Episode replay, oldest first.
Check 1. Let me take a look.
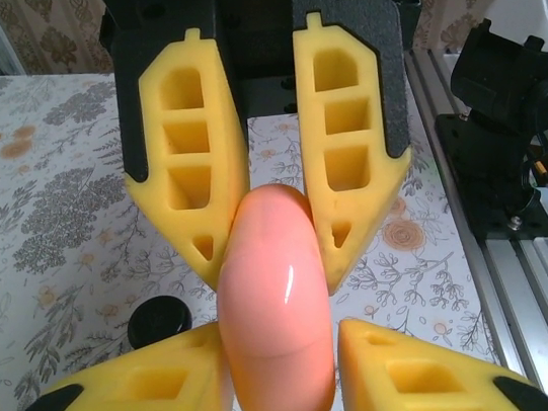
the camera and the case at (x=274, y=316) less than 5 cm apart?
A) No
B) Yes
A
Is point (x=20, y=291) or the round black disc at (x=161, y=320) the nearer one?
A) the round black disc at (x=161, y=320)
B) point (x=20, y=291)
A
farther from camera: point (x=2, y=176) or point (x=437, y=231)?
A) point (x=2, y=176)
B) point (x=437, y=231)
A
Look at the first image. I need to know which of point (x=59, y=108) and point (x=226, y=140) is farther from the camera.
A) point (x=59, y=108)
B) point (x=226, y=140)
A
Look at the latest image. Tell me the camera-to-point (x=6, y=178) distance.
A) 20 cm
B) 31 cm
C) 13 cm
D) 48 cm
D
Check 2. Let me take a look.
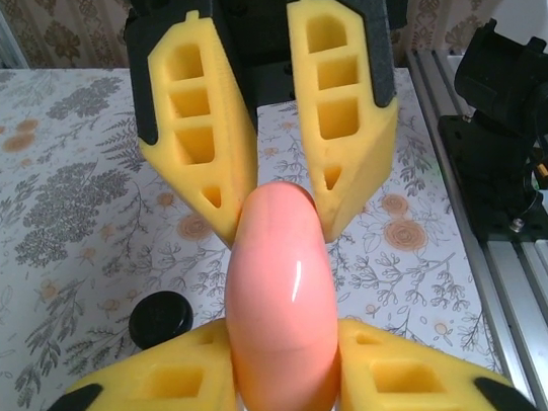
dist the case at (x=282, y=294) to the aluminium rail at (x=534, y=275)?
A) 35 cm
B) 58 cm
A
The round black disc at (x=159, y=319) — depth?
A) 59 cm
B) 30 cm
B
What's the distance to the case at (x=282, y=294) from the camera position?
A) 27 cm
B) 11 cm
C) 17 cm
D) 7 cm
D
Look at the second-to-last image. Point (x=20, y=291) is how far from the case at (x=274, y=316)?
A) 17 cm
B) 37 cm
B
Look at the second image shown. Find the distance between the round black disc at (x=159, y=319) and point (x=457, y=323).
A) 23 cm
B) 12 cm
A
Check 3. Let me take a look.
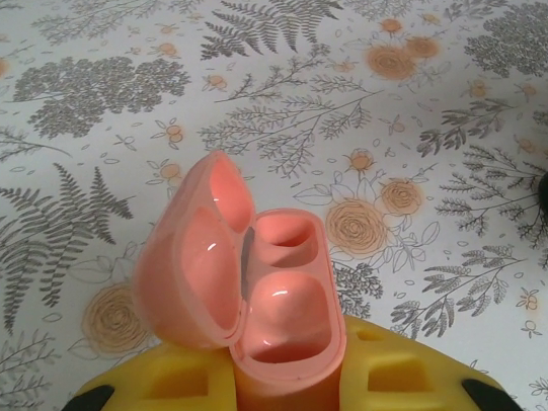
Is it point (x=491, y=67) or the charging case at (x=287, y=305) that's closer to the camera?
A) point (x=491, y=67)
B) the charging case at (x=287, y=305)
B
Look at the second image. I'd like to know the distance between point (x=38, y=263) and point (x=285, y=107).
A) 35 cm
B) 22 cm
A
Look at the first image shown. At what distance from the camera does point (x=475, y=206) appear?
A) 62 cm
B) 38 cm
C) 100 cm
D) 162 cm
B
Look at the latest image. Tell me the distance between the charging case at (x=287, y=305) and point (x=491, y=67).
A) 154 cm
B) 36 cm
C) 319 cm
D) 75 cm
B
